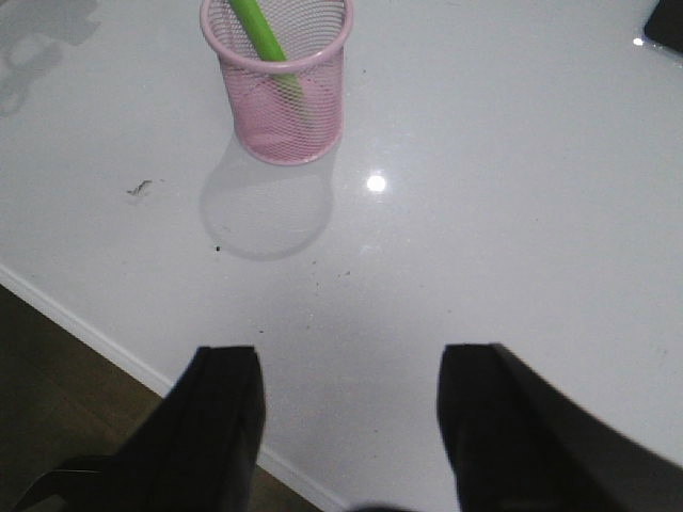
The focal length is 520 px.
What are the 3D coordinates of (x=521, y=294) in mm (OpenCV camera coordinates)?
(118, 33, 339)

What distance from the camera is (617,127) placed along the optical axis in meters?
0.401

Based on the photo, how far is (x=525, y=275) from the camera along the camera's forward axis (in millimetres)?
345

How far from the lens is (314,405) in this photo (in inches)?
12.06

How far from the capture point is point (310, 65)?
0.293 meters

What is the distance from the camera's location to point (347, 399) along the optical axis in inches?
12.14

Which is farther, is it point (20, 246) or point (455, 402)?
point (20, 246)

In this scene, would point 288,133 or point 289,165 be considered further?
point 289,165

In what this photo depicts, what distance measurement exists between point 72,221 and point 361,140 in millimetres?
209

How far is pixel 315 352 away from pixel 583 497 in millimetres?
257

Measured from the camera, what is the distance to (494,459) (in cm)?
8.2

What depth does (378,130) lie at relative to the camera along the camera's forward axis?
1.298ft

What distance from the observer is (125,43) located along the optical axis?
0.430 meters

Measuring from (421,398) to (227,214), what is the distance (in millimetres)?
174

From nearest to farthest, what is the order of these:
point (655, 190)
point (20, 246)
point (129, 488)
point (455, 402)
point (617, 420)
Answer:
1. point (129, 488)
2. point (455, 402)
3. point (617, 420)
4. point (20, 246)
5. point (655, 190)

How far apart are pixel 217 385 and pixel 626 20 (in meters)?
0.494

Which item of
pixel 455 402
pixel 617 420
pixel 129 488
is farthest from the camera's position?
pixel 617 420

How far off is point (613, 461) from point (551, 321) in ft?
0.910

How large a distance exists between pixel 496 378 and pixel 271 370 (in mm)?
232

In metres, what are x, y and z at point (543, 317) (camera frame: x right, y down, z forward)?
(0.130, 0.046, 0.333)

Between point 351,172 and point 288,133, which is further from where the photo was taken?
point 351,172

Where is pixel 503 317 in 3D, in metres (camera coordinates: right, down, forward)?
(0.104, 0.046, 0.332)

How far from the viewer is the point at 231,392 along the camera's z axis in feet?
0.310
